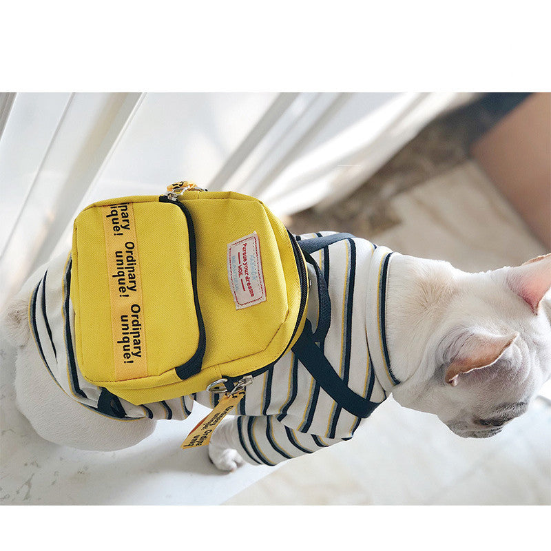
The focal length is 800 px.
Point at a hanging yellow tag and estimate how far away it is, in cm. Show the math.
Position in the image: (212, 421)
Edges: (185, 449), (242, 390)
Span in the image = √((242 − 185)² + (449 − 390)²) = 82 px
Actual span ≈ 7.7 cm
Depth = focal length × actual span ÷ span in the image = 800 × 7.7 ÷ 82 = 75.1 cm
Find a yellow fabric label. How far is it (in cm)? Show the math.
Position in the image: (125, 291)
Edges: (118, 204), (131, 378)
Span in the image = √((131 − 118)² + (378 − 204)²) = 174 px
Actual span ≈ 14.4 cm
Depth = focal length × actual span ÷ span in the image = 800 × 14.4 ÷ 174 = 66.2 cm
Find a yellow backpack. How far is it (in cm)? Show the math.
Position in the image: (182, 292)
Edges: (75, 313), (304, 269)
Span in the image = √((304 − 75)² + (313 − 269)²) = 233 px
Actual span ≈ 19.4 cm
Depth = focal length × actual span ÷ span in the image = 800 × 19.4 ÷ 233 = 66.6 cm
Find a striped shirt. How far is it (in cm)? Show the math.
Position in the image: (282, 386)
Edges: (45, 361), (387, 356)
Span in the image = √((387 − 45)² + (361 − 356)²) = 342 px
Actual span ≈ 31.1 cm
Depth = focal length × actual span ÷ span in the image = 800 × 31.1 ÷ 342 = 72.7 cm
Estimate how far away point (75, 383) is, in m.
0.694
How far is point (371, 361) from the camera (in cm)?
72.2
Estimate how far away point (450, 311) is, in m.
0.704
